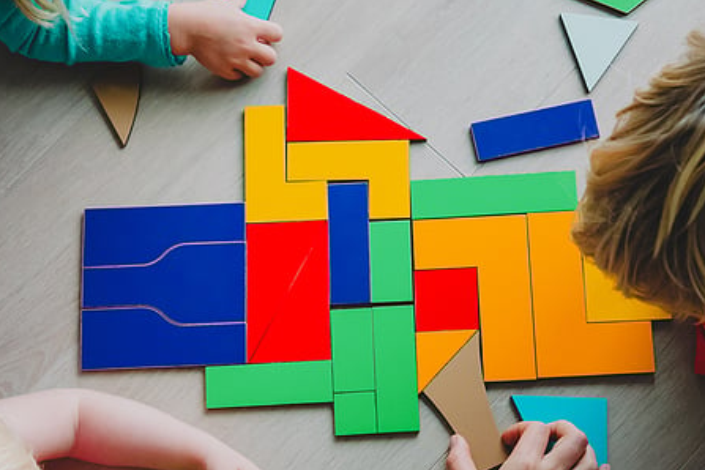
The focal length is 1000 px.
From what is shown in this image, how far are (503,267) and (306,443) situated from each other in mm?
270

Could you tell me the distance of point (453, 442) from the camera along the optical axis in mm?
992

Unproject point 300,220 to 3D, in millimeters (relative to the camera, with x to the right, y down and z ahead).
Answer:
(-54, -15, 1037)

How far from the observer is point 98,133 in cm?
107

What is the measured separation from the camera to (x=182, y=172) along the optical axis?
1.06 meters

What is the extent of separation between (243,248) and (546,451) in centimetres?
37

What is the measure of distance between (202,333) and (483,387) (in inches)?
11.5

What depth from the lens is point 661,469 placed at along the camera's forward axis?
3.28ft

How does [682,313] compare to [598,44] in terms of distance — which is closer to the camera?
[682,313]

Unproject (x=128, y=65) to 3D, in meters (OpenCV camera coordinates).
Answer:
(-0.24, -0.18, 1.08)

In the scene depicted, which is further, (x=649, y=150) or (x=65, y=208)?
(x=65, y=208)

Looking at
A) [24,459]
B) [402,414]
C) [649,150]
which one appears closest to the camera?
[649,150]

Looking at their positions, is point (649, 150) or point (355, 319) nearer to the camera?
point (649, 150)

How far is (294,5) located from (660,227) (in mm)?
557

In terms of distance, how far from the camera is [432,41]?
42.6 inches

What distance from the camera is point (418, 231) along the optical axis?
40.6 inches

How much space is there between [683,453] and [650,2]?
18.9 inches

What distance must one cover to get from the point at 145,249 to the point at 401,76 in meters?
0.33

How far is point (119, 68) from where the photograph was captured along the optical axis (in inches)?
42.5

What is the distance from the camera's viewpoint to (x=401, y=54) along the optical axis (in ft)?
3.55

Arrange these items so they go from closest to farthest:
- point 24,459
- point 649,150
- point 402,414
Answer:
point 649,150
point 24,459
point 402,414

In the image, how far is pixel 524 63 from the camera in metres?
1.08

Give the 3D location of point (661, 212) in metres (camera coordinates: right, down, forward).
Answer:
(0.21, -0.02, 0.69)
